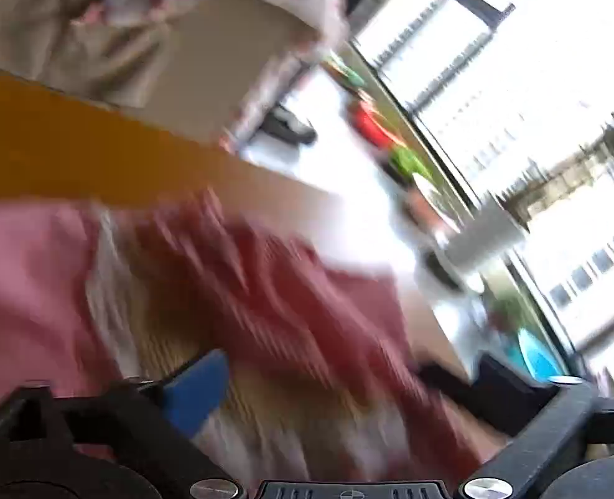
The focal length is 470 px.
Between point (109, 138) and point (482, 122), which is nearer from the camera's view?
point (109, 138)

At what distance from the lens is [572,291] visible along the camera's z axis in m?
1.962

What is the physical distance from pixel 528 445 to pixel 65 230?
20.3 cm

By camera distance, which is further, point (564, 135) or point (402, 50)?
point (402, 50)

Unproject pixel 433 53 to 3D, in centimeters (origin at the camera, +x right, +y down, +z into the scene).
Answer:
(89.9, -143.4, 309.9)

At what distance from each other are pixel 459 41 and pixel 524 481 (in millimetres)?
3397

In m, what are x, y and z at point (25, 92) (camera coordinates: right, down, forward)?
(-0.183, -0.099, 0.247)

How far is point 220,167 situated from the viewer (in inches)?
13.70

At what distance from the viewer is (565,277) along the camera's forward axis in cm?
200.3

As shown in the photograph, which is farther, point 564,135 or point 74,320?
point 564,135

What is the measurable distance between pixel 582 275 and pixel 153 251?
2.200 m

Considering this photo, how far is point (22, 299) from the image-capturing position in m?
0.159

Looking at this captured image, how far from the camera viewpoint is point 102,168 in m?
0.262

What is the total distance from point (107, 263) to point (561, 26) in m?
2.907

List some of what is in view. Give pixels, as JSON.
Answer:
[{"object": "white lace collar", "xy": [112, 305]}]

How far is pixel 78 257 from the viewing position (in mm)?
199

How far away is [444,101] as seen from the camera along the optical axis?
2943 mm

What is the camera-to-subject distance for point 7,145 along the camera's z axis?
218 mm
